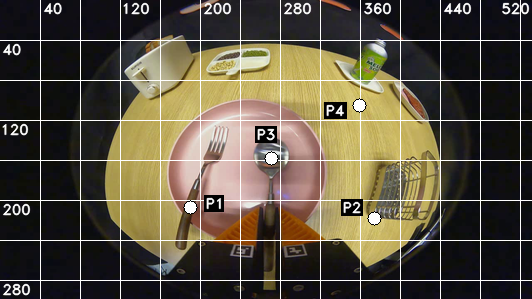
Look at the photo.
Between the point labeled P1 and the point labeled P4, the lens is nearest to the point labeled P1.
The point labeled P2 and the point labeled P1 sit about 27.5 cm from each other.
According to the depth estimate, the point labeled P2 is 15.2 cm from the camera.
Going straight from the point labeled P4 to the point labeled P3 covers 23.3 cm.
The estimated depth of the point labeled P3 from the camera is 16.4 cm.
